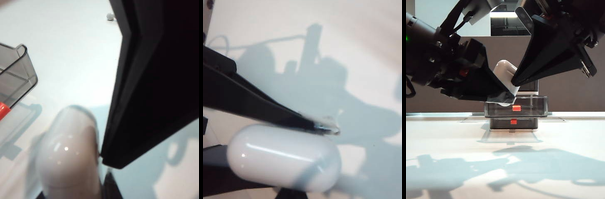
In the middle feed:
Planning a pinch grasp: is the case at [284, 157] narrower than the 3.7 cm finger gap? Yes or no?
=> yes
Measure longest side of the case at [284, 157]. I need it in cm.
=> 4.3 cm, roughly.
What's the distance from my viewpoint to the case at [284, 157]? I need it in cm.
=> The depth is 8.3 cm.
